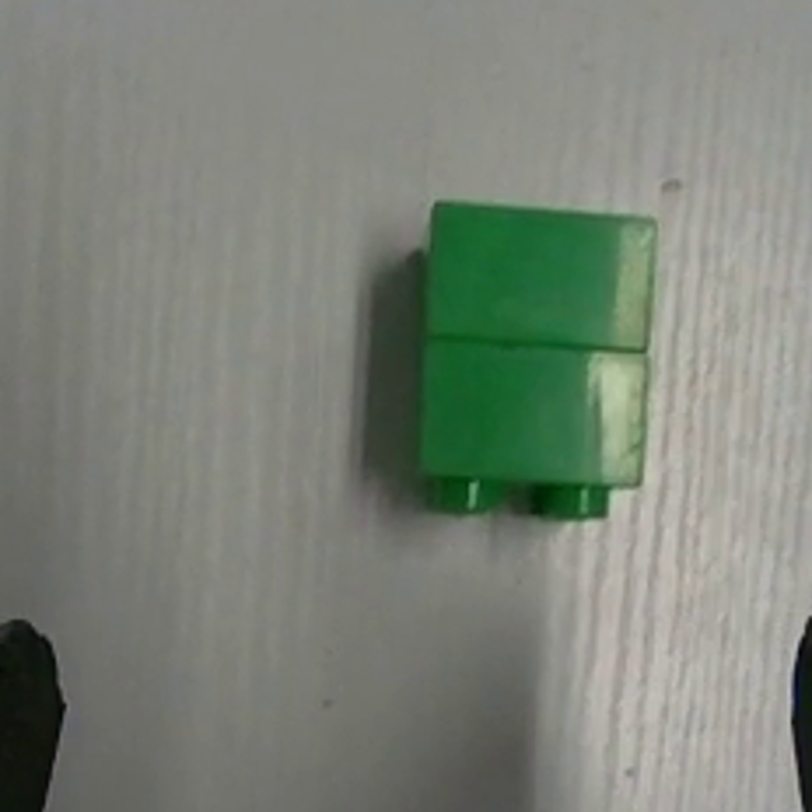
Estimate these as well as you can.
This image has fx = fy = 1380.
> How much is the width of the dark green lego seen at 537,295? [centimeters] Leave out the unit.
3.1
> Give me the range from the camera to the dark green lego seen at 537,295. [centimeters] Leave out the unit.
19.2
